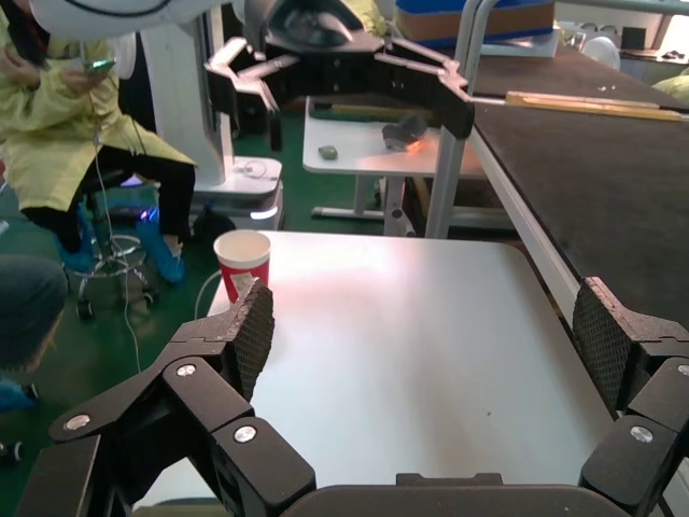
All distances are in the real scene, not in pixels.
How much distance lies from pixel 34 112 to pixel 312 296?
1.412 meters

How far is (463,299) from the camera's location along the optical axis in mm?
808

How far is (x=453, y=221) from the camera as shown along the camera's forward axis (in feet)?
4.132

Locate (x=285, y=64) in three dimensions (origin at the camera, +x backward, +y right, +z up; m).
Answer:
(-0.295, -0.035, 0.120)

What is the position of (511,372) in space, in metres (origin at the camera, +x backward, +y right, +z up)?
(-0.668, 0.247, -0.167)

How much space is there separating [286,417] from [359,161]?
98.7 cm

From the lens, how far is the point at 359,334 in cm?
74.1

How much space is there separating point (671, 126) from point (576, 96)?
10.23 inches

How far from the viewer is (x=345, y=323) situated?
760 mm

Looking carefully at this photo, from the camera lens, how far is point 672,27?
3802mm

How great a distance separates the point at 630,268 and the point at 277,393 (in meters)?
0.471

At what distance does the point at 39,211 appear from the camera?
5.896 ft

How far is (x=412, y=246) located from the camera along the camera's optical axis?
0.951 metres

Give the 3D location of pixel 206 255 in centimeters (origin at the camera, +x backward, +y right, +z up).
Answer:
(-240.6, -67.8, 1.3)

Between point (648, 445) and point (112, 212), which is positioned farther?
point (112, 212)

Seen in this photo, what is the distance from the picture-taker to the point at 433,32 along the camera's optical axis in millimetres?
1644

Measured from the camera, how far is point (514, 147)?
82.8cm

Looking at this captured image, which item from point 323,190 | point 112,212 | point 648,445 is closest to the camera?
point 648,445

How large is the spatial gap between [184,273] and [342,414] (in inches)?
72.13

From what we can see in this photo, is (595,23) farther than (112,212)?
Yes

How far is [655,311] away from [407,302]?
1.373 ft

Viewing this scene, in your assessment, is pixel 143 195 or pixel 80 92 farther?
pixel 143 195

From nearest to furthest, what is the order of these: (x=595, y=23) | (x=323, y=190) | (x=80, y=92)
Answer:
(x=80, y=92)
(x=323, y=190)
(x=595, y=23)
